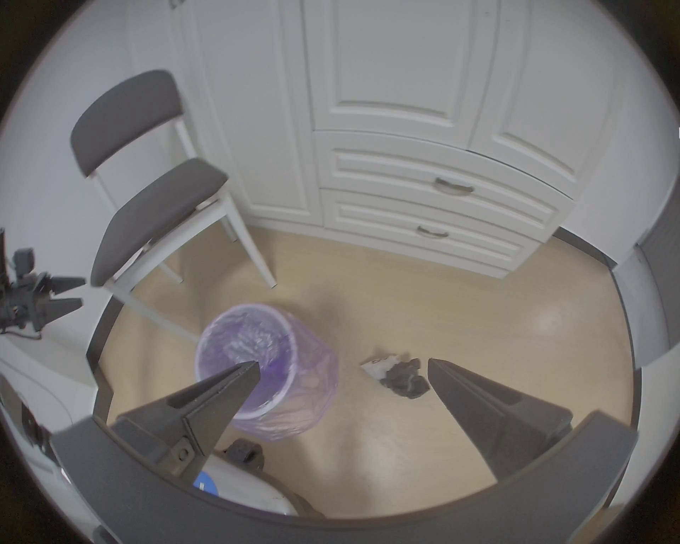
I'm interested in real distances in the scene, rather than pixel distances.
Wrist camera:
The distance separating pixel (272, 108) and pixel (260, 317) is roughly 0.55 meters.
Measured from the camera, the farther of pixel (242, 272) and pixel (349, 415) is pixel (242, 272).
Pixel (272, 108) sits 0.38 meters from the camera.
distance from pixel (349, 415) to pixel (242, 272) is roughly 0.65 meters
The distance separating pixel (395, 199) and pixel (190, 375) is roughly 0.91 meters.
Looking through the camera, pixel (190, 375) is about 0.48 meters away.
